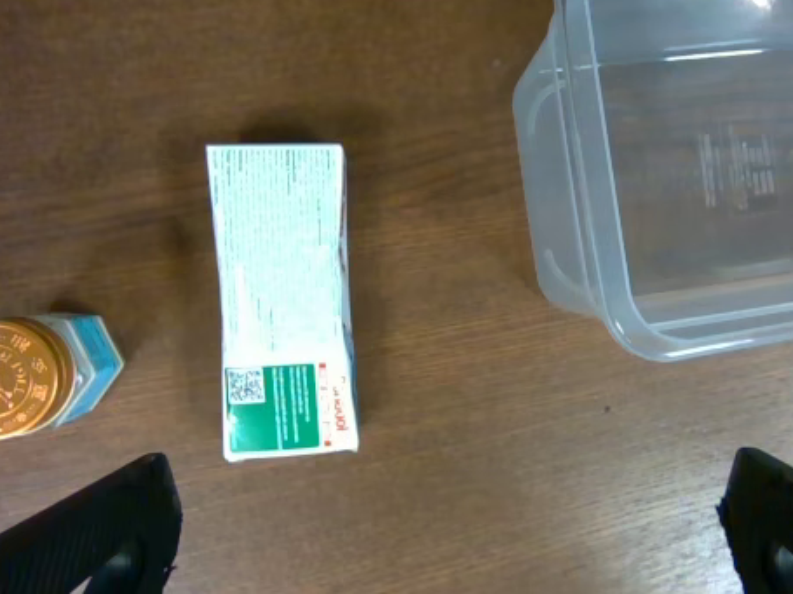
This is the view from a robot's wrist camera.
The maximum extent of the white-and-green carton is roughly 11.8 cm.
The span of the white-and-green carton from edge to edge is 4.6 cm.
The estimated depth of the white-and-green carton from the camera is 21.3 cm.
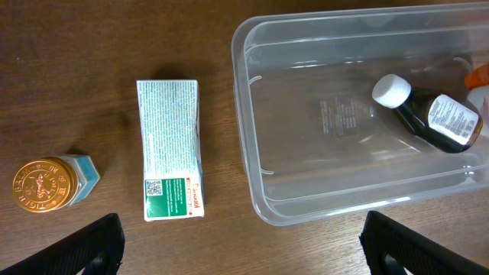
The estimated depth of the white-and-green carton from the camera is 20.9 cm.
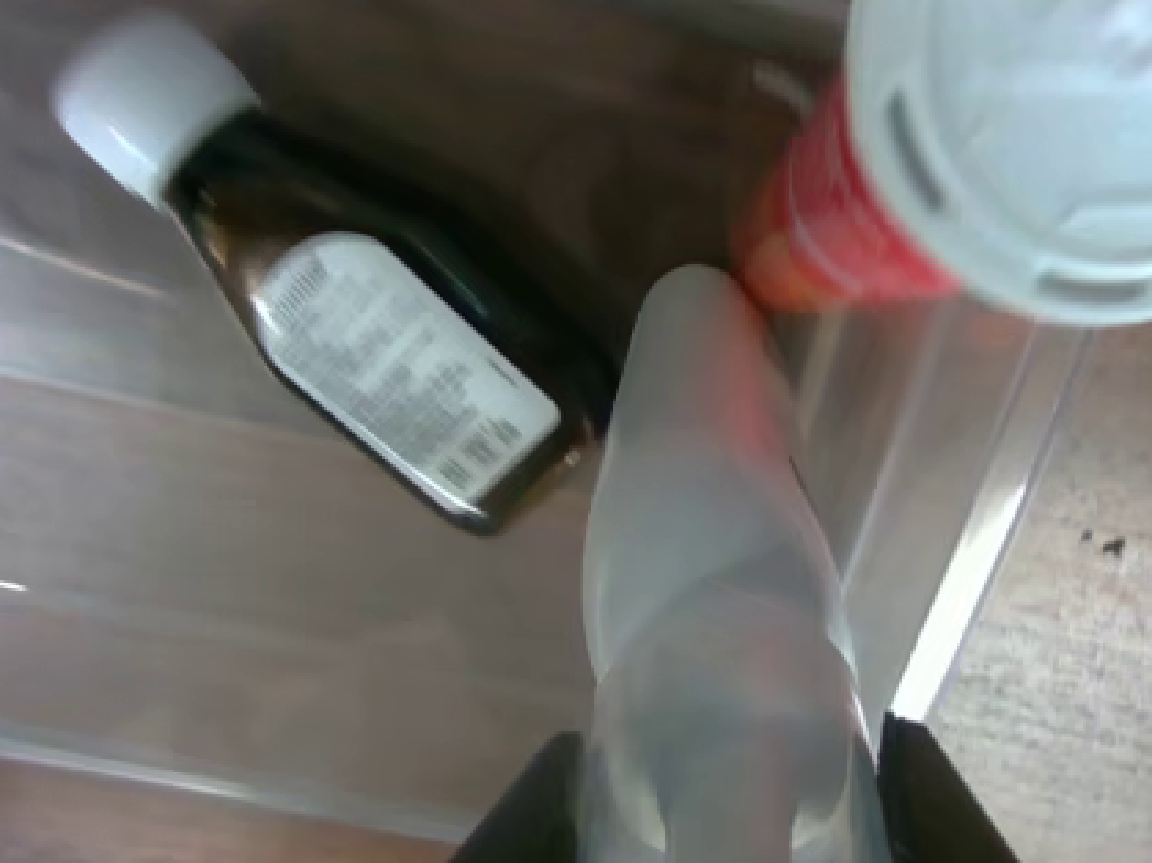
The estimated depth of the container at (1095, 130) from the camera is 6.2 cm.
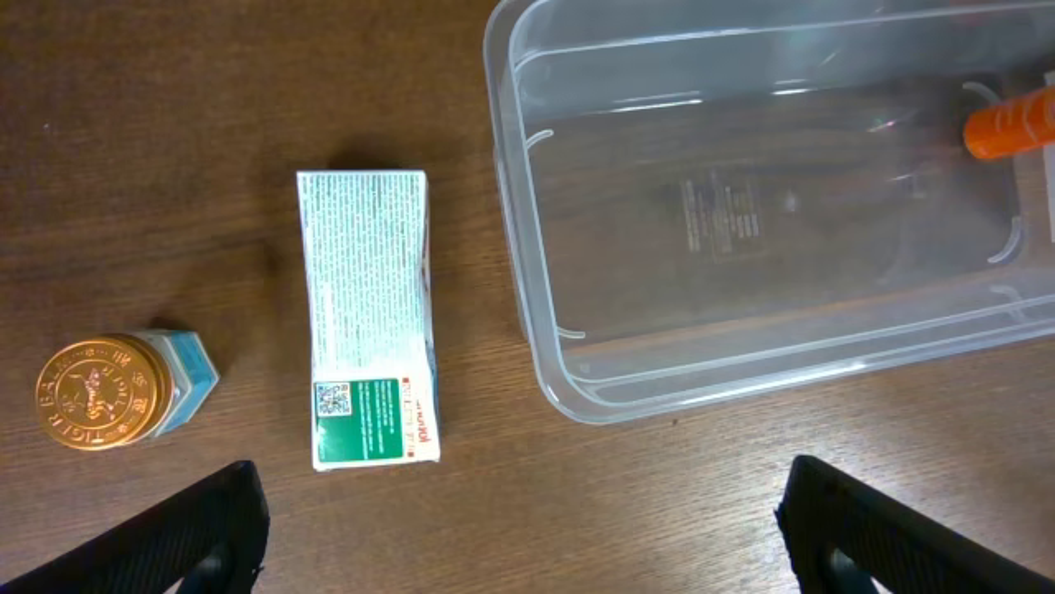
The estimated depth of the orange bottle from the camera is 27.3 cm.
